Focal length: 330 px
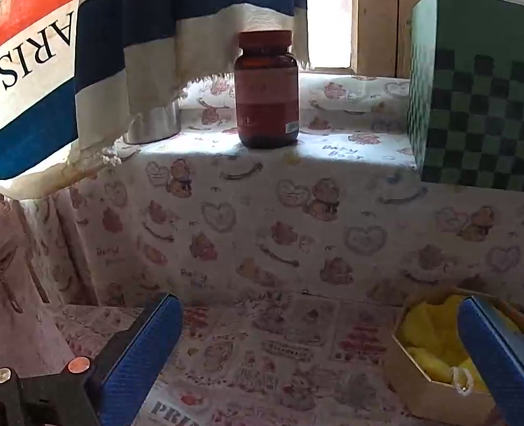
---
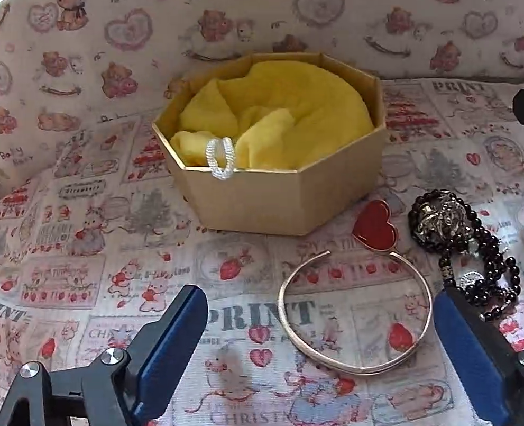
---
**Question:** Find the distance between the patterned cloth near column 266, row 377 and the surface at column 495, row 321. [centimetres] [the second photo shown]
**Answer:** 10.6

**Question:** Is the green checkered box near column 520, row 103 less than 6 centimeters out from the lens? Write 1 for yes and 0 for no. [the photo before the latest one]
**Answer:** 0

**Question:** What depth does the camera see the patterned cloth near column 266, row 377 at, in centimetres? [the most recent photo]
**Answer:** 11.9

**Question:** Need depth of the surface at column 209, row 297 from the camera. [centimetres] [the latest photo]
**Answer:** 14.8

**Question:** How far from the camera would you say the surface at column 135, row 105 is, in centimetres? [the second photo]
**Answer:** 24.0

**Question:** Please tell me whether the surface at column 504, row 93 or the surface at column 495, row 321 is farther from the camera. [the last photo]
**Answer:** surface at column 504, row 93

